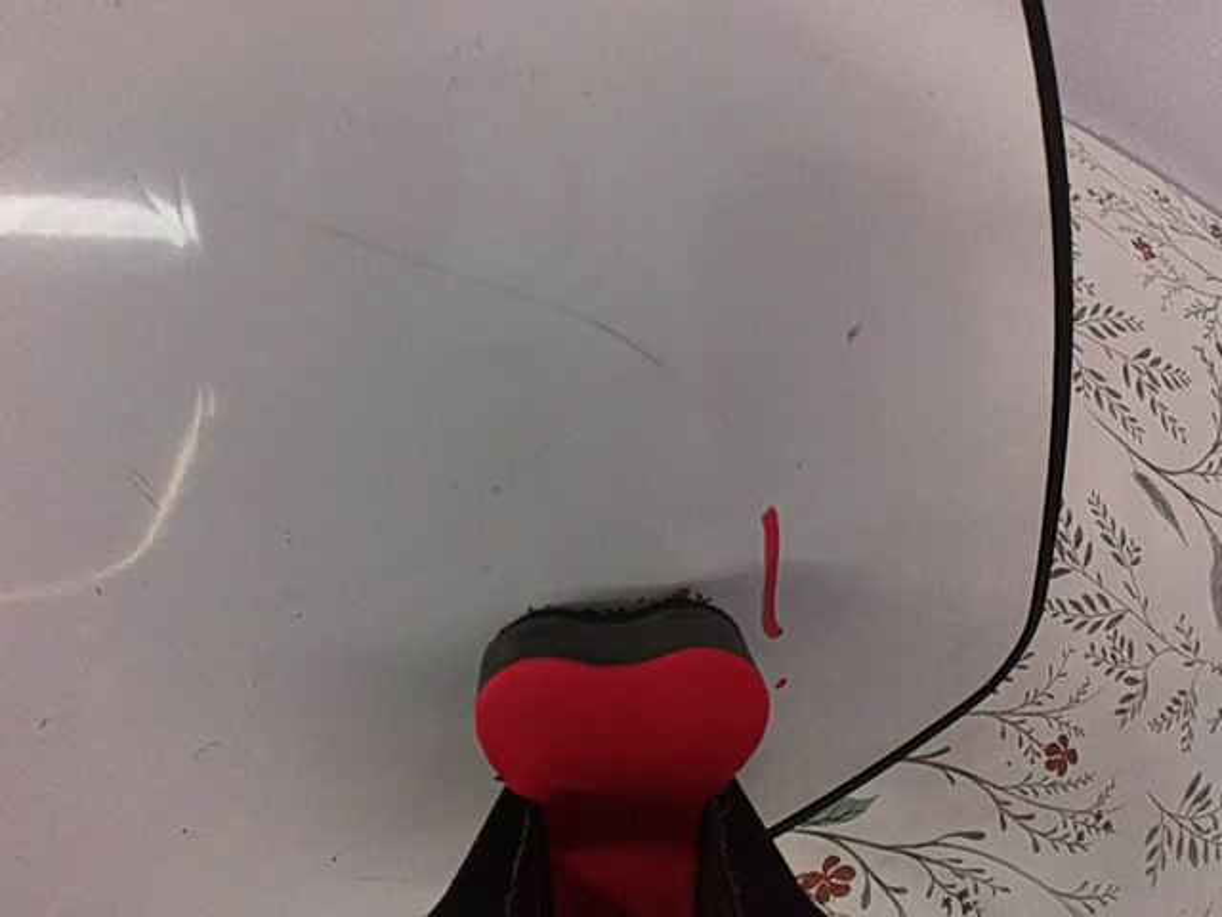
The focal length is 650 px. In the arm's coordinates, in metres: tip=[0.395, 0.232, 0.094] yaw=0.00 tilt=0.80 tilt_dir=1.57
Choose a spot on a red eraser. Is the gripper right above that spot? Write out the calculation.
Red eraser: pixel (621, 717)
Going straight down, the gripper lands at: (623, 787)
Offset right in the picture ≈ 0.000 m
Offset up in the picture ≈ 0.012 m
Picture right, in the arm's axes = (cos(yaw), sin(yaw)) = (cos(0.00), sin(0.00)) = (1.000, 0.000)
Picture up, in the arm's axes = (-sin(yaw), cos(yaw)) = (0.000, 1.000)
Move = offset right · picture right + offset up · picture up = 0.000 · (1.000, 0.000) + 0.012 · (0.000, 1.000) = (0.000, 0.012) m
New position = tip + move = (0.395, 0.232) + (0.000, 0.012) = (0.395, 0.244) m
Length of the move = √(0.000² + 0.012²) = 0.012 m
Lined up (within 0.02 m)? 0.012 < 0.02, so yes
